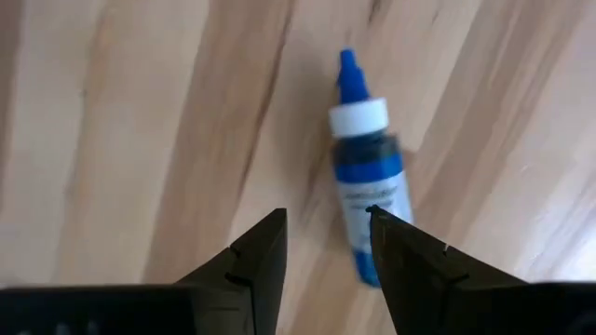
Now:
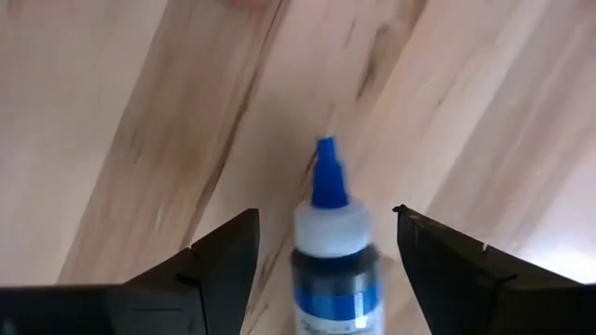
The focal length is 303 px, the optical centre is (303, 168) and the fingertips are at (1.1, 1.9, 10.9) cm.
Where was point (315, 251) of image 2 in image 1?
[348, 133]
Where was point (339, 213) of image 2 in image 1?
[363, 103]
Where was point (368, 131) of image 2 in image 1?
[379, 47]
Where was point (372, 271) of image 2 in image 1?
[394, 146]
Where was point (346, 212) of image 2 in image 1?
[369, 102]
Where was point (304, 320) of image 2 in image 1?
[345, 194]
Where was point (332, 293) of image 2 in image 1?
[364, 161]
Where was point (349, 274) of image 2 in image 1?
[375, 144]
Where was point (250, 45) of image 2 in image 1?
out of view
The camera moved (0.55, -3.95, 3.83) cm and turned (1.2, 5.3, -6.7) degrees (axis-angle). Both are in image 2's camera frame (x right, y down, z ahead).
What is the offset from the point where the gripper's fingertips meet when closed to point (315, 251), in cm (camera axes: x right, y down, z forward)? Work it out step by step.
In image 1: (348, 133)
Lens distortion: small
Without the rotation = (348, 133) rotated by (-1.2, -5.3, 6.7) degrees = (323, 144)
Disparity in y = 144 - 251 = -107 px
Pixels from centre = 144 - 168 = -24 px
Depth = (focal length * move down - pixels from centre * move ahead) / disparity = (303 * (-3.95) - (-24) * 3.83) / (-107) = (-1196.85 - (-91.92)) / (-107) = -1104.93 / (-107) = 10.3 cm
Right of the camera = (x - centre x) * depth / focal length = (315 - 303) * 10.3 / 303 = 0.4 cm
Down from the camera = (y - centre y) * depth / focal length = (251 - 168) * 10.3 / 303 = 2.8 cm
Offset = (right, down, depth) - fingertips = (0.4, 2.8, 10.3) - (1.1, 1.9, 10.9) = (-0.7, 0.9, -0.6) cm
Is that point where the fingertips would close? yes
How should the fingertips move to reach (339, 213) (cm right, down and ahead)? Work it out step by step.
In image 1: (363, 103)
Lens distortion: small
Without the rotation = (363, 103) rotated by (-1.2, -5.3, 6.7) degrees = (341, 116)
Disparity in y = 116 - 213 = -97 px
Pixels from centre = 116 - 168 = -52 px
Depth = (focal length * move down - pixels from centre * move ahead) / disparity = (303 * (-3.95) - (-52) * 3.83) / (-97) = (-1196.85 - (-199.16)) / (-97) = -997.69 / (-97) = 10.3 cm
Right of the camera = (x - centre x) * depth / focal length = (339 - 303) * 10.3 / 303 = 1.2 cm
Down from the camera = (y - centre y) * depth / focal length = (213 - 168) * 10.3 / 303 = 1.5 cm
Offset = (right, down, depth) - fingertips = (1.2, 1.5, 10.3) - (1.1, 1.9, 10.9) = (0.1, -0.4, -0.6) cm
Is that point where the fingertips would close? yes
